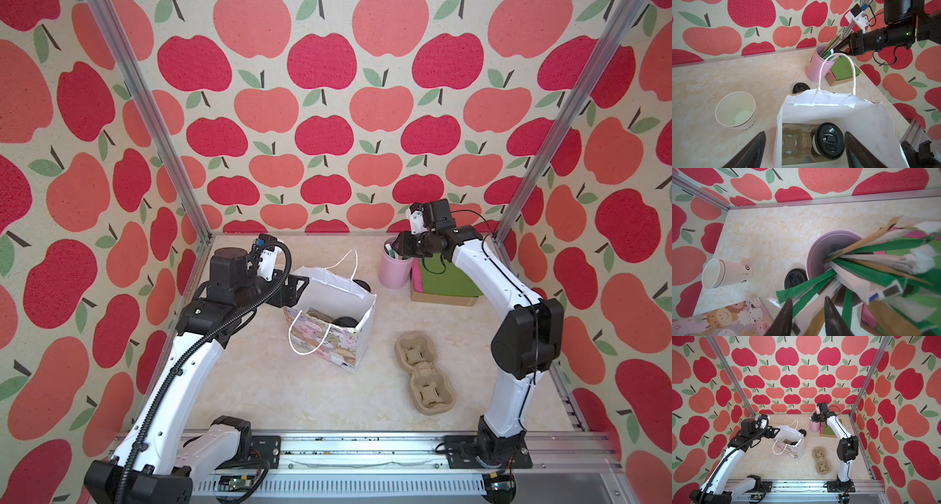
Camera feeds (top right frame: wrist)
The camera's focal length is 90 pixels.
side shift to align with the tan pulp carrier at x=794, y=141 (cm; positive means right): -3.5
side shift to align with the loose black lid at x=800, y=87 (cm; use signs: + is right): -1.9
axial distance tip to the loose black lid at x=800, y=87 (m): 0.334
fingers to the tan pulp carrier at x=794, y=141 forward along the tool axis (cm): 14.1
